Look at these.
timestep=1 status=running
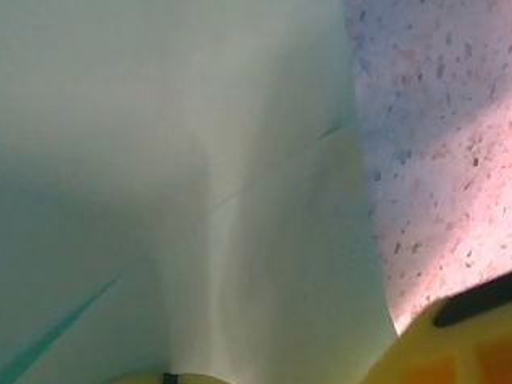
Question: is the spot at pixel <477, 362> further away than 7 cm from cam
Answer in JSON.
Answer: {"result": true}

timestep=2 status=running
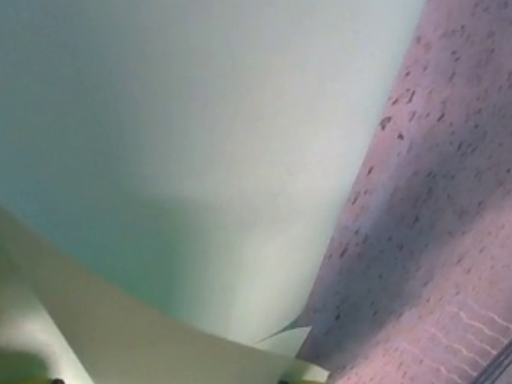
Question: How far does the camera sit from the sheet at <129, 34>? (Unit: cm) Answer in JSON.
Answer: {"result_cm": 7.2}

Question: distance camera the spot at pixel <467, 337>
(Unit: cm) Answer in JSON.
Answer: {"result_cm": 36.5}

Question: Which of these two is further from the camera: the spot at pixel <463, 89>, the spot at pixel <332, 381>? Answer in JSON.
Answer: {"result": "spot at pixel <332, 381>"}

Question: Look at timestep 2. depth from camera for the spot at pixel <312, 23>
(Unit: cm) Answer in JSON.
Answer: {"result_cm": 9.9}

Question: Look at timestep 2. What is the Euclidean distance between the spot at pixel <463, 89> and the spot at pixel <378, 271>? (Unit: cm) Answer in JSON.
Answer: {"result_cm": 5.5}

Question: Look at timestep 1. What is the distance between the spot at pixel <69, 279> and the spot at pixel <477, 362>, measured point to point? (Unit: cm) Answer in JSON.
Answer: {"result_cm": 5.9}

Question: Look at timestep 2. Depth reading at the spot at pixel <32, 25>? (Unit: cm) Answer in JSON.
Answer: {"result_cm": 6.1}

